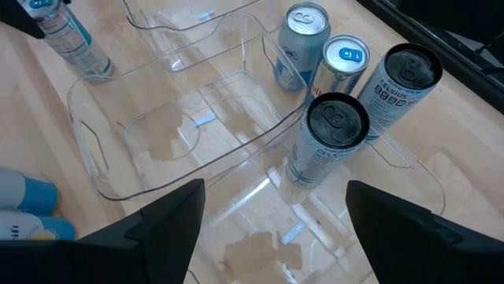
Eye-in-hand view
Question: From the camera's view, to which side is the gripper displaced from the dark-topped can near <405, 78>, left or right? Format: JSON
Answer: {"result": "left"}

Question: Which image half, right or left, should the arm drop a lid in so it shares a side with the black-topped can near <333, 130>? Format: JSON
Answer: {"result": "right"}

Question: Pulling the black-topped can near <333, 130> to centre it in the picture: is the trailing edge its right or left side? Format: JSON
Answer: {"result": "right"}

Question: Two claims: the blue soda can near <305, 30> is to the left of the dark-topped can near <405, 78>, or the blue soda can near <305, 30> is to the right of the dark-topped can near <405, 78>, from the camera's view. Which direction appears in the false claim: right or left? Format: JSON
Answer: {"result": "right"}

